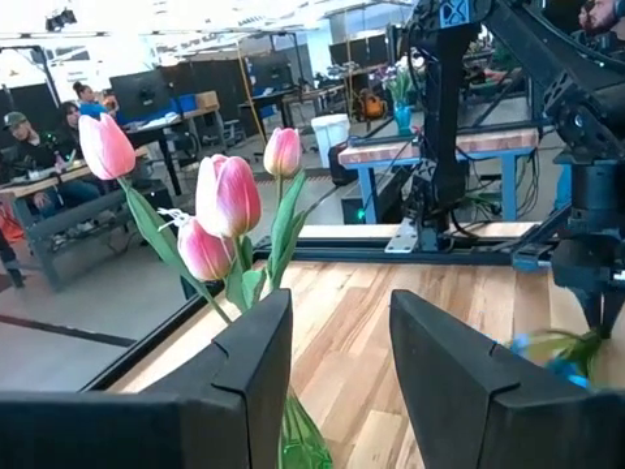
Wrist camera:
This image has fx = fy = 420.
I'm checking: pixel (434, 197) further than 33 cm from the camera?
Yes
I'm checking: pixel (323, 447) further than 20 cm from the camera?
Yes
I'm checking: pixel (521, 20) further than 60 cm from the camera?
No
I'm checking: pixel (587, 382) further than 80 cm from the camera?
No
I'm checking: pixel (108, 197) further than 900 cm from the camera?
No
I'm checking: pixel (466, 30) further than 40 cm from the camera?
Yes
